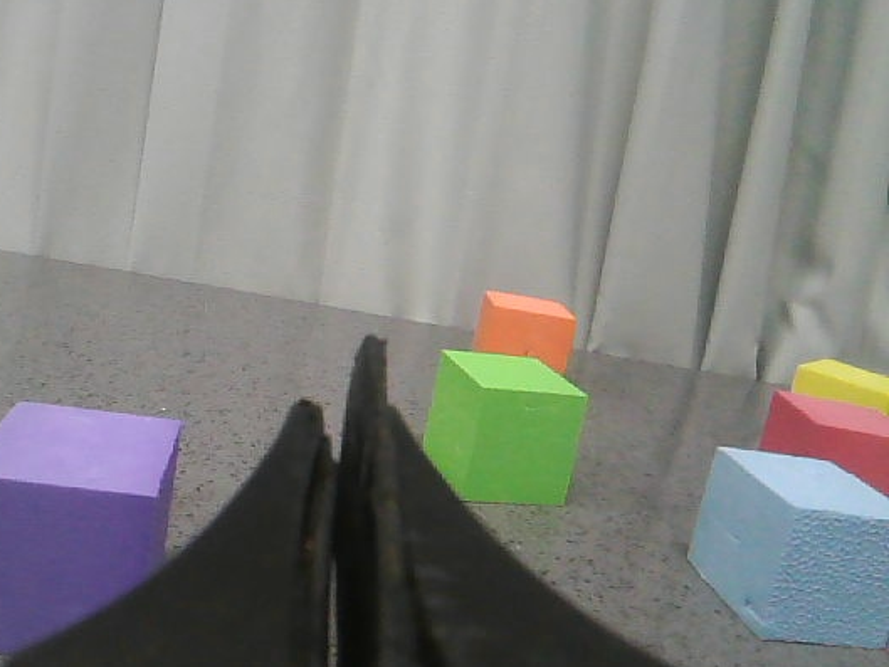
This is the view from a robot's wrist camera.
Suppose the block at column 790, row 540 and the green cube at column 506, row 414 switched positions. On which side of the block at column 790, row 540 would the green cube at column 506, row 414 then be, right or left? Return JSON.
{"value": "right"}

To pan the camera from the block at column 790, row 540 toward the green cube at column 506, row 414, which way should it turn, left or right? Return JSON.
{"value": "left"}

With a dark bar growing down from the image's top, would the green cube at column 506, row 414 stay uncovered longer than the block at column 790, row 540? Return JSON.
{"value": "no"}

